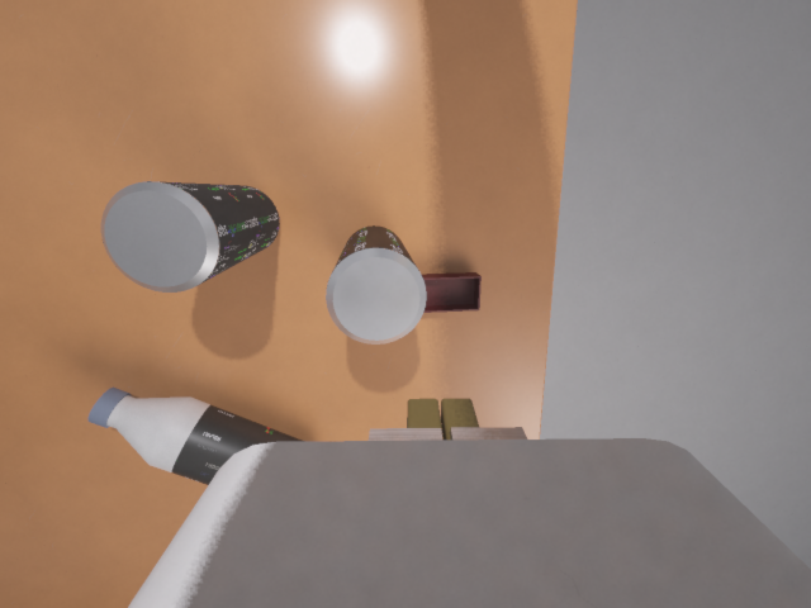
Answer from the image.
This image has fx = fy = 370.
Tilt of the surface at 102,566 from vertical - 90 degrees
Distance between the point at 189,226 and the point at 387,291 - 98 millimetres
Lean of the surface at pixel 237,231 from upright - 0 degrees
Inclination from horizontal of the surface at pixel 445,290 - 0 degrees
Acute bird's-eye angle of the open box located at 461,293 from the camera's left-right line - 1 degree
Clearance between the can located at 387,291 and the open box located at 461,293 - 4 millimetres
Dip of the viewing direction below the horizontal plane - 72 degrees
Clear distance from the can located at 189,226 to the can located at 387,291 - 54 millimetres
